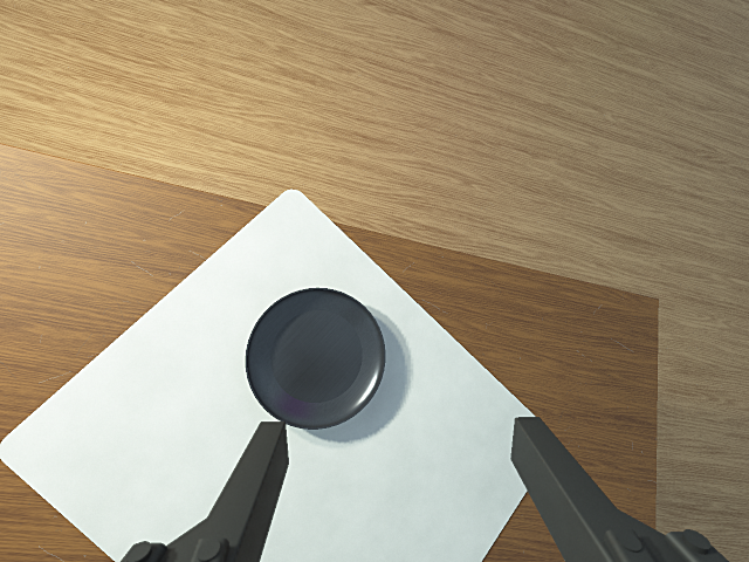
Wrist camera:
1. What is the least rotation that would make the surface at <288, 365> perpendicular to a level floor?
90 degrees
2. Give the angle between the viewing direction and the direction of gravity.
15 degrees
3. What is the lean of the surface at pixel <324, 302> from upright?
65 degrees
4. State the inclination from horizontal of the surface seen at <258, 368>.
30 degrees
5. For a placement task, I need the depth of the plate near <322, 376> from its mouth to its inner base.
1.5 centimetres
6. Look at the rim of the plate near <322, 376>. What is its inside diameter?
14.7 centimetres
